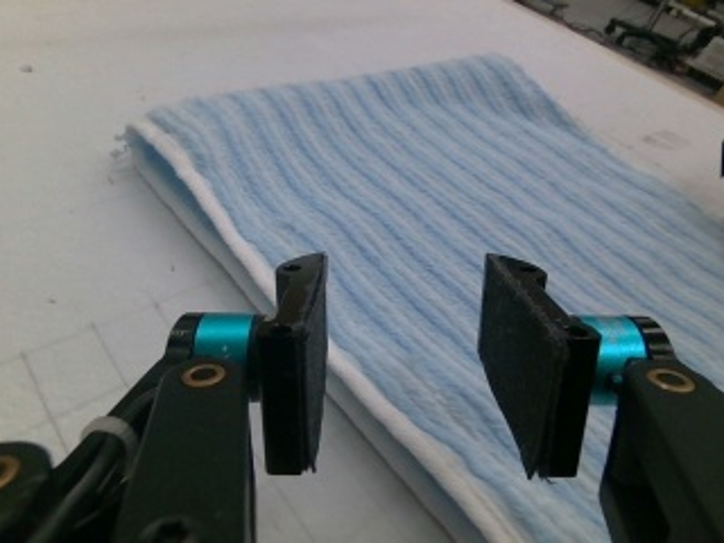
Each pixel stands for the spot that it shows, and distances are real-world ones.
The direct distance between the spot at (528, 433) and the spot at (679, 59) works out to 3694 millimeters.
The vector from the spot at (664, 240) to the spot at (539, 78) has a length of 208 millimeters.
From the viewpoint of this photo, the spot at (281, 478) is 134 millimeters away.
